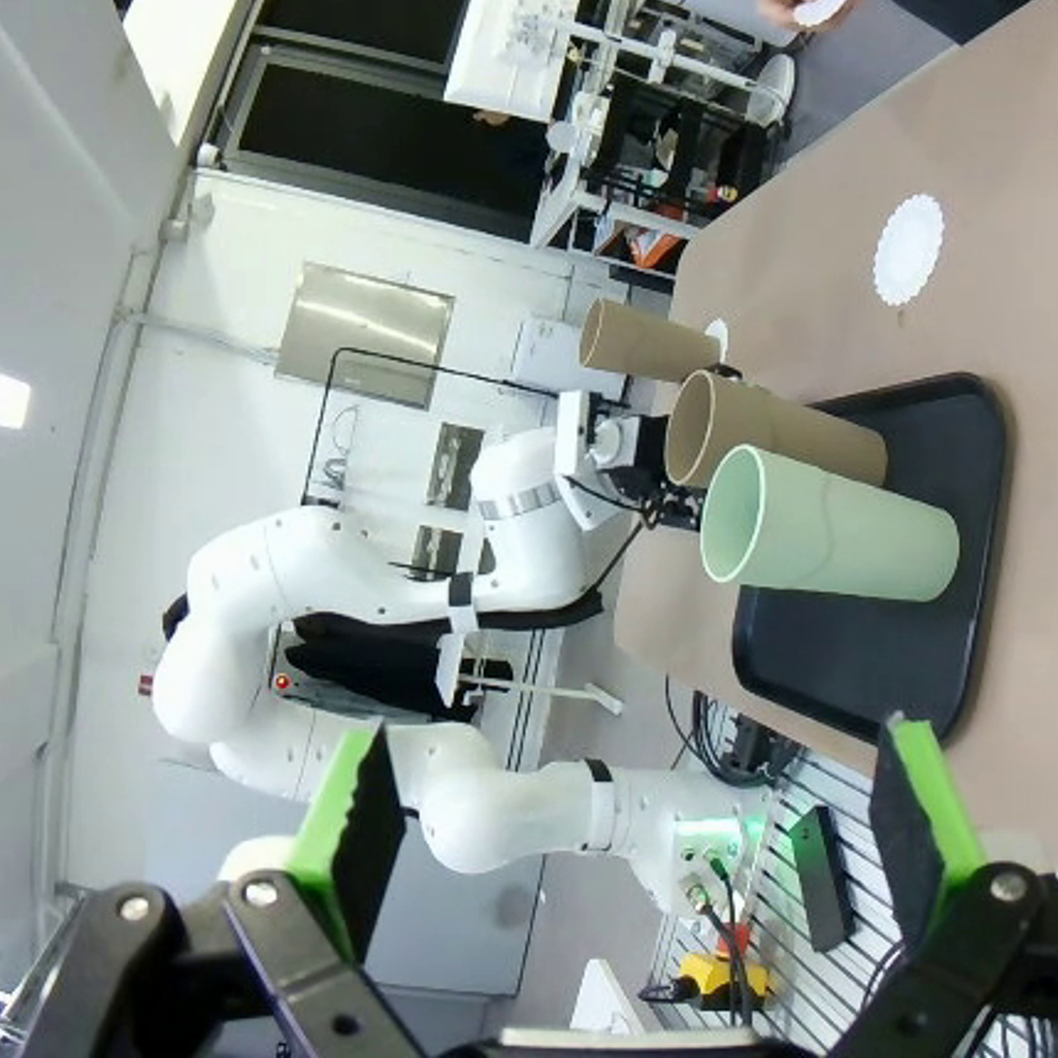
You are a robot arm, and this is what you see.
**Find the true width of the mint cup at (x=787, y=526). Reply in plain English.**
Looks like 7.0 centimeters.

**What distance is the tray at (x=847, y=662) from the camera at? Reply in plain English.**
The camera is 66.4 centimeters from the tray at (x=847, y=662).

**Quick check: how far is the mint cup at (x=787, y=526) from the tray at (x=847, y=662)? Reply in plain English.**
Roughly 21.0 centimeters in a straight line.

